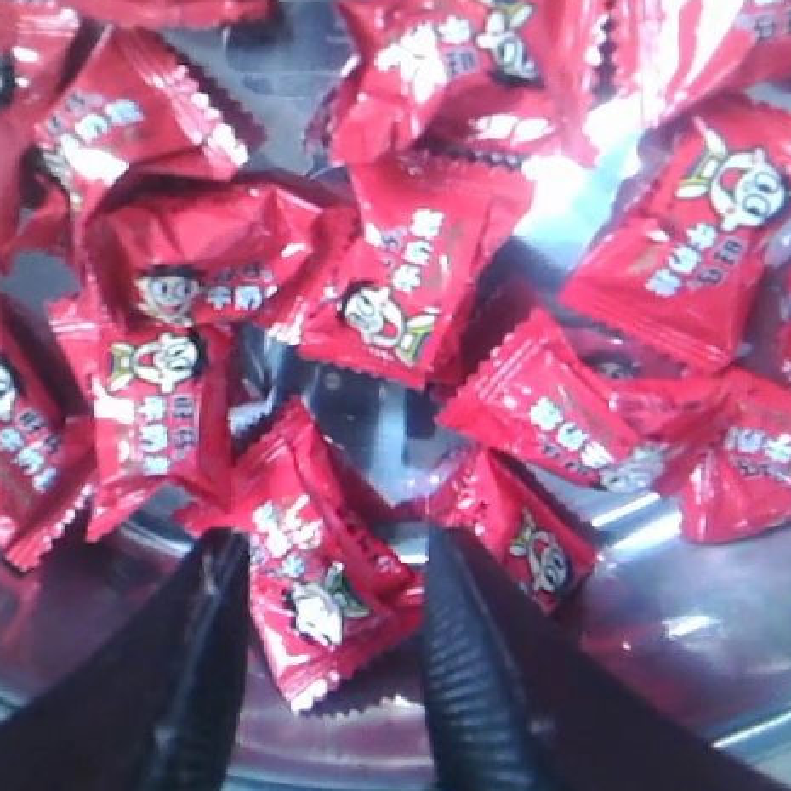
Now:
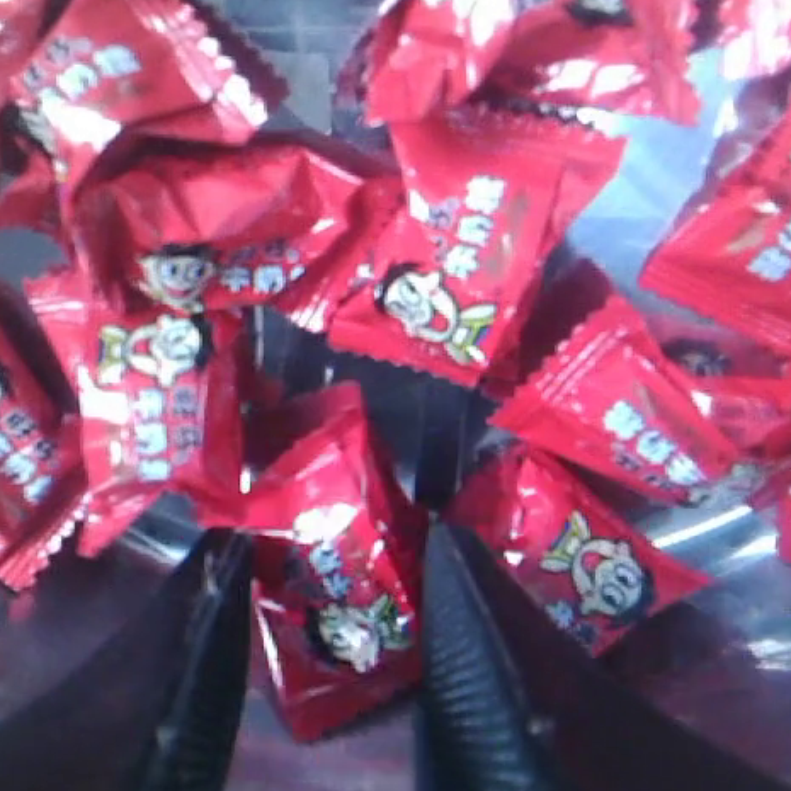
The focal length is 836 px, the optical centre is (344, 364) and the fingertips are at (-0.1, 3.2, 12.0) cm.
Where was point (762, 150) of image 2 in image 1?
[653, 189]
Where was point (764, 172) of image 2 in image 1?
[655, 207]
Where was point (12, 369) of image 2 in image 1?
[25, 375]
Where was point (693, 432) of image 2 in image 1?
[602, 423]
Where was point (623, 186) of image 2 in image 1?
[543, 218]
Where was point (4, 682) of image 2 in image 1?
[12, 652]
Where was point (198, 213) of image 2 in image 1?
[183, 239]
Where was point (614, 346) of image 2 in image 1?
[538, 351]
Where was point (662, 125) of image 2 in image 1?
[570, 167]
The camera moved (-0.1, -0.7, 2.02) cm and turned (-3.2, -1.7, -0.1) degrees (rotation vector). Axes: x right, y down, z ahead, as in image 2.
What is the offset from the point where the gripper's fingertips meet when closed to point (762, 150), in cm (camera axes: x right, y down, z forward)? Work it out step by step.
Same point in image 1: (653, 189)
Lens distortion: small
With the camera's turn undone = (653, 189) rotated by (3.2, 1.7, 0.1) degrees = (686, 138)
Shift in x = 686 − 762 = -76 px
Pixels from centre = 686 − 344 = 342 px
Depth = (focal length × move right − pixels from centre × move ahead) / shift = (836 × (-0.1) − 342 × 2.02) / (-76) = (-83.6 − 690.84) / (-76) = -774.44 / (-76) = 10.2 cm
Right of the camera = (x − centre x) × depth / focal length = (762 − 344) × 10.2 / 836 = 5.1 cm
Down from the camera = (y − centre y) × depth / focal length = (150 − 364) × 10.2 / 836 = -2.6 cm
From the fingertips = (right, down, depth) − fingertips = (5.1, -2.6, 10.2) − (-0.1, 3.2, 12.0) = (5.2, -5.8, -1.8) cm
If I closed now, would that point be between the fingertips? no
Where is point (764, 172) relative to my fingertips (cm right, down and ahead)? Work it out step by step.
Same point in image 1: (655, 207)
Lens distortion: small
With the camera's turn undone = (655, 207) rotated by (3.2, 1.7, 0.1) degrees = (688, 157)
Shift in x = 688 − 764 = -76 px
Pixels from centre = 688 − 344 = 344 px
Depth = (focal length × move right − pixels from centre × move ahead) / shift = (836 × (-0.1) − 344 × 2.02) / (-76) = (-83.6 − 694.88) / (-76) = -778.48 / (-76) = 10.2 cm
Right of the camera = (x − centre x) × depth / focal length = (764 − 344) × 10.2 / 836 = 5.1 cm
Down from the camera = (y − centre y) × depth / focal length = (172 − 364) × 10.2 / 836 = -2.3 cm
From the fingertips = (right, down, depth) − fingertips = (5.1, -2.3, 10.2) − (-0.1, 3.2, 12.0) = (5.2, -5.5, -1.8) cm
If I closed now, would that point be between the fingertips? no
